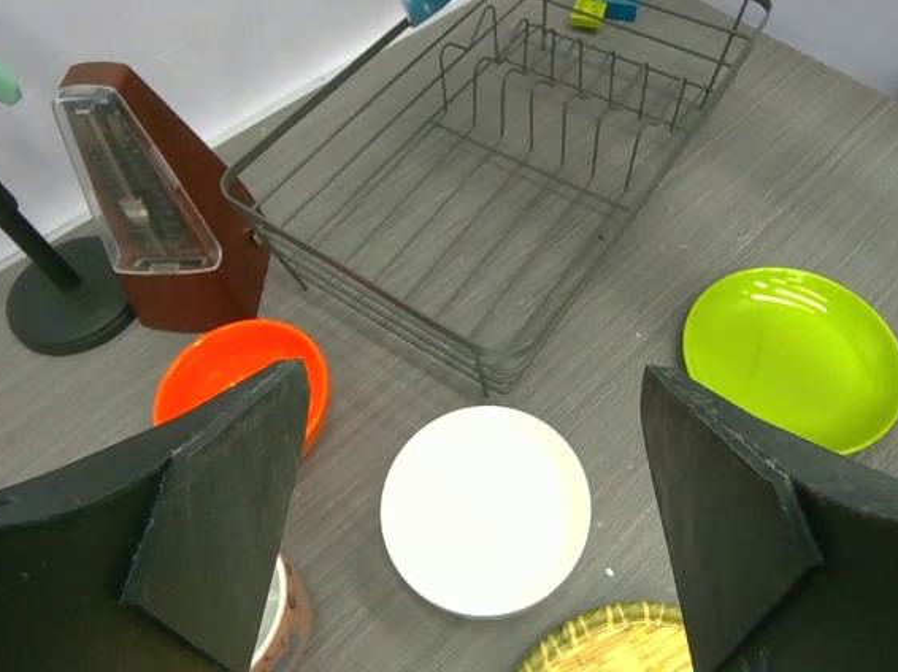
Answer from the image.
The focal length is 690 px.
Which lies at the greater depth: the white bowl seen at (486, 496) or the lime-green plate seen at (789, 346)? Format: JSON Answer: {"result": "lime-green plate"}
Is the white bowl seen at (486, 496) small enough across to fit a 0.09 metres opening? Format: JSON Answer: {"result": false}
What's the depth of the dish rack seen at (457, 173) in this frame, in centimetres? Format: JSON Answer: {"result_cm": 61.4}
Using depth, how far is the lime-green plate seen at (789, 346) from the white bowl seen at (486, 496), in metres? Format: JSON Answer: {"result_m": 0.258}
